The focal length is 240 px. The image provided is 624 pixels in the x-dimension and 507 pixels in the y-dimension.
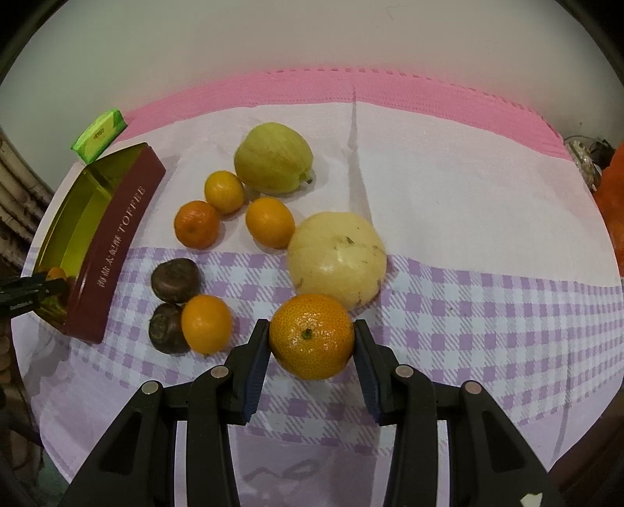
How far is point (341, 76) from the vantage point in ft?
0.978

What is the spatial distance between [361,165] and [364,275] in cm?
13.6

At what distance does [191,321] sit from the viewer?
12.5cm

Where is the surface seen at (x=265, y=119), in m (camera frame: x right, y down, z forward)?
(-0.056, -0.185, 0.261)

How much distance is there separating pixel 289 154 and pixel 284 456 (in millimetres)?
209

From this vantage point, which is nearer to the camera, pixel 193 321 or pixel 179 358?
pixel 193 321

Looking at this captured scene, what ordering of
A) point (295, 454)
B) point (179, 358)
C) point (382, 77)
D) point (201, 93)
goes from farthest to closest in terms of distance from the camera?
point (201, 93)
point (382, 77)
point (179, 358)
point (295, 454)

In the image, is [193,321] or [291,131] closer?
[193,321]

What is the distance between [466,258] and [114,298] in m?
0.317

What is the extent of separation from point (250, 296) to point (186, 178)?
16.3 cm

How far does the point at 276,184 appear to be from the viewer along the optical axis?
0.572 feet

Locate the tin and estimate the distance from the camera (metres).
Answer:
(116,241), 0.172 metres

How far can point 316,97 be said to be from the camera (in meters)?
0.274

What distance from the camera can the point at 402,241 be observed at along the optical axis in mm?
172

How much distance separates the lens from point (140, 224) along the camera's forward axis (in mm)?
205

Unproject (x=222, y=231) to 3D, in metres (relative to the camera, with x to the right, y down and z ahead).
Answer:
(-0.072, -0.028, 0.188)

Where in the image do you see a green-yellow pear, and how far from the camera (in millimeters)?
[272, 158], 159 millimeters

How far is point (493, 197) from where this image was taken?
186mm

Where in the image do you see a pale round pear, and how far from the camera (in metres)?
(337, 259), 0.119 metres

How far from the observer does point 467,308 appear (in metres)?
0.140
